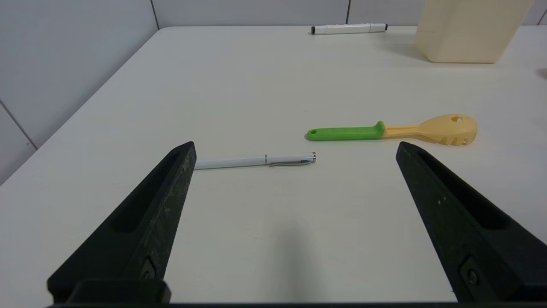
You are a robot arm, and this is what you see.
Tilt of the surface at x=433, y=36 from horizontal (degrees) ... 89
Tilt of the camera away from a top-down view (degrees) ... 49
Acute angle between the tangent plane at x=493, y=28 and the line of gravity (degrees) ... 5
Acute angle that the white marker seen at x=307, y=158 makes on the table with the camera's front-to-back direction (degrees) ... 87
